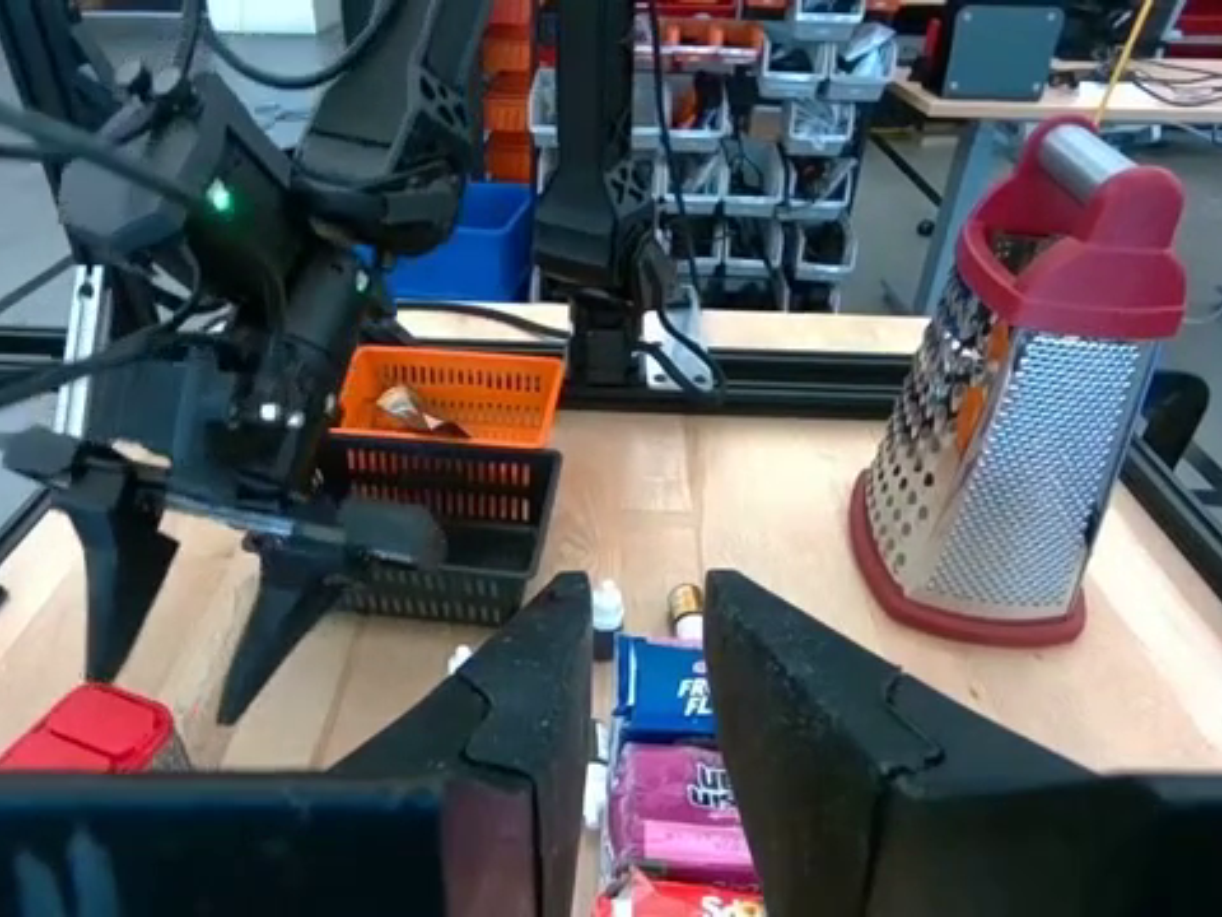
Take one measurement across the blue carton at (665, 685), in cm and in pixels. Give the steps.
True size: about 3.2 cm
Opposite edges: (665, 643), (665, 739)
Size in pixels = 739 - 643 = 96 px
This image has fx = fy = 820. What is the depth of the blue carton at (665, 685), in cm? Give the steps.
Depth = focal length * true size / size in pixels = 820 * 3.2 / 96 = 27.3 cm
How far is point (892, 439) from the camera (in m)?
0.494
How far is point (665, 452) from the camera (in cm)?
59.8
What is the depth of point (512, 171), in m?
2.775
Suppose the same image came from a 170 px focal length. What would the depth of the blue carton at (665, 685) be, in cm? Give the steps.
Depth = focal length * true size / size in pixels = 170 * 3.2 / 96 = 5.7 cm
